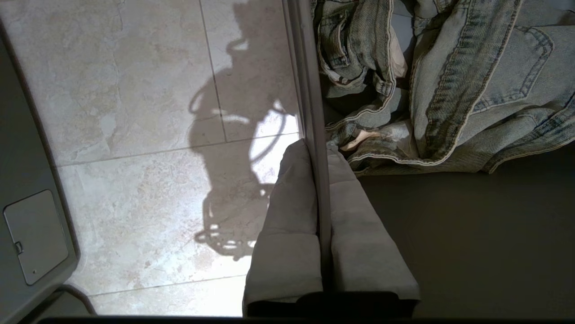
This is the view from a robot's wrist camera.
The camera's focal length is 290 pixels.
depth order the spot at pixel (237, 298) vs the spot at pixel (148, 81) - farther	the spot at pixel (237, 298)
point-to-point distance the spot at pixel (263, 31)–the spot at pixel (260, 44)	1.0 in
the spot at pixel (150, 206) observed depth	25.6 in
the spot at pixel (22, 111) depth estimate	22.8 in
range the spot at pixel (150, 206) to the spot at pixel (148, 81)	10.7 in
distance camera to the spot at pixel (190, 164)	24.0 in
range to the spot at pixel (263, 31)	22.1 in
